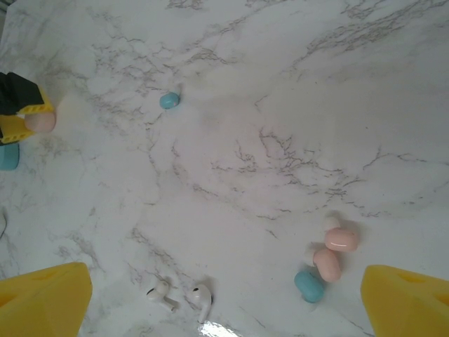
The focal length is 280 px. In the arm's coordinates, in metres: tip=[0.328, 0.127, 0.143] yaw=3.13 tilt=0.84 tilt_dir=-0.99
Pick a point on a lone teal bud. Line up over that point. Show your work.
Lone teal bud: pixel (169, 100)
Where the gripper would land: (317, 248)
Offset right in the image ≈ -0.141 m
Offset up in the image ≈ 0.147 m
Image right, in the arm's axes = (cos(yaw), sin(yaw)) = (cos(3.13), sin(3.13)) = (-1.000, 0.012)
Image up, in the arm's axes = (-sin(yaw), cos(yaw)) = (-0.012, -1.000)
Move = offset right × image right + offset up × image up = -0.141 × (-1.000, 0.012) + 0.147 × (-0.012, -1.000) = (0.139, -0.149) m
New position = tip + move = (0.328, 0.127) + (0.139, -0.149) = (0.467, -0.022) m
Length of the move = √(0.139² + (-0.149)²) = 0.204 m
Lined up before moving (within 0.02 m)? 0.204 ≥ 0.02, so no
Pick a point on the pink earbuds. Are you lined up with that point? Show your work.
Pink earbuds: pixel (342, 239)
Where the gripper would land: (317, 248)
Offset right in the image ≈ 0.018 m
Offset up in the image ≈ 0.007 m
Image right, in the arm's axes = (cos(yaw), sin(yaw)) = (cos(3.13), sin(3.13)) = (-1.000, 0.012)
Image up, in the arm's axes = (-sin(yaw), cos(yaw)) = (-0.012, -1.000)
Move = offset right × image right + offset up × image up = 0.018 × (-1.000, 0.012) + 0.007 × (-0.012, -1.000) = (-0.018, -0.007) m
New position = tip + move = (0.328, 0.127) + (-0.018, -0.007) = (0.310, 0.120) m
Length of the move = √((-0.018)² + (-0.007)²) = 0.019 m
Lined up (within 0.02 m)? 0.019 < 0.02, so yes
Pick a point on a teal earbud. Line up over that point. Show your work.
Teal earbud: pixel (309, 286)
Where the gripper would land: (317, 248)
Offset right in the image ≈ -0.006 m
Offset up in the image ≈ -0.025 m
Image right, in the arm's axes = (cos(yaw), sin(yaw)) = (cos(3.13), sin(3.13)) = (-1.000, 0.012)
Image up, in the arm's axes = (-sin(yaw), cos(yaw)) = (-0.012, -1.000)
Move = offset right × image right + offset up × image up = -0.006 × (-1.000, 0.012) + (-0.025) × (-0.012, -1.000) = (0.006, 0.025) m
New position = tip + move = (0.328, 0.127) + (0.006, 0.025) = (0.334, 0.152) m
Length of the move = √(0.006² + 0.025²) = 0.026 m
Lined up before moving (within 0.02 m)? 0.026 ≥ 0.02, so no
